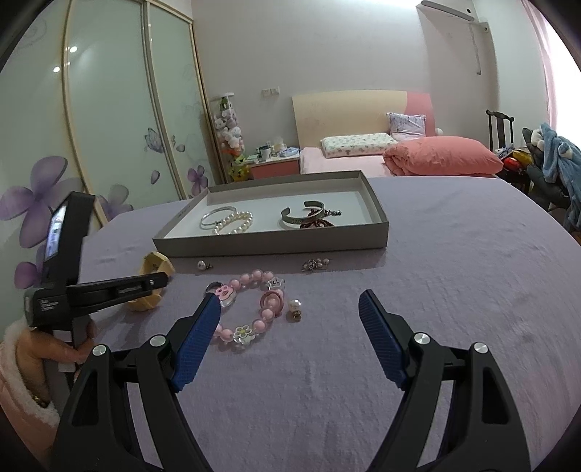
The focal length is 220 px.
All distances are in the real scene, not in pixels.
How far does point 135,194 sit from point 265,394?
4.399ft

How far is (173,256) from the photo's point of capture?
11.79 inches

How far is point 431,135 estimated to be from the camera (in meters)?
1.814

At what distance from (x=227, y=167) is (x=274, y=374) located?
2.282m

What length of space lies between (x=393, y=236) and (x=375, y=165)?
136.1cm

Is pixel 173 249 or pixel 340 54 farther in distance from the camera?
pixel 340 54

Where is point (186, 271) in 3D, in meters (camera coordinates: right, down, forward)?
(-0.135, 0.046, 0.269)

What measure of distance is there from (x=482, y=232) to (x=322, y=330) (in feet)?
0.873

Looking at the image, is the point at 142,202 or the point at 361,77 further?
the point at 361,77

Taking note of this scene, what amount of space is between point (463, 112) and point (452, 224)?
103.01 inches

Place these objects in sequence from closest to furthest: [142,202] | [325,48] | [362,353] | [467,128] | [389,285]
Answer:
1. [362,353]
2. [389,285]
3. [142,202]
4. [325,48]
5. [467,128]

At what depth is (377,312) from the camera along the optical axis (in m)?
0.090

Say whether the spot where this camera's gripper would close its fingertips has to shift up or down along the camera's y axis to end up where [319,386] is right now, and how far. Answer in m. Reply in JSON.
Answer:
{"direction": "down", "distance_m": 0.068}

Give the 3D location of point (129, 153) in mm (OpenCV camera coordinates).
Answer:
(-944, -483, 1005)

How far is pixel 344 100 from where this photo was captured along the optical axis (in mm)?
1805

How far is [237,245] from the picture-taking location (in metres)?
0.270

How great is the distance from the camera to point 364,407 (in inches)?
4.29

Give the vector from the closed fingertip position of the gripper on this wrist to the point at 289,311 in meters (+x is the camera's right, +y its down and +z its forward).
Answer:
(-0.001, 0.032, 0.065)

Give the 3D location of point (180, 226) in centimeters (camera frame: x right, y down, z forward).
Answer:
(-19.2, -1.7, 36.0)

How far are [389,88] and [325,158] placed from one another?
1.100 m

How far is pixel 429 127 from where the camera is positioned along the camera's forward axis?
1.780 m

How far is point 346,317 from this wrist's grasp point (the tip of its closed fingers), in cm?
7.5

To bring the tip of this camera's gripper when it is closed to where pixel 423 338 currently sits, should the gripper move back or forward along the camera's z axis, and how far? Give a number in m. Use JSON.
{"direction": "back", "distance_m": 0.063}

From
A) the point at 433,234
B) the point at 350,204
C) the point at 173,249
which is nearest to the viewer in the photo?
the point at 433,234

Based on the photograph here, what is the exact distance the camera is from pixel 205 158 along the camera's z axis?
1950mm

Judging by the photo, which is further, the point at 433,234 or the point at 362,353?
the point at 433,234

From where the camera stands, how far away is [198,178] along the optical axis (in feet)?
5.884
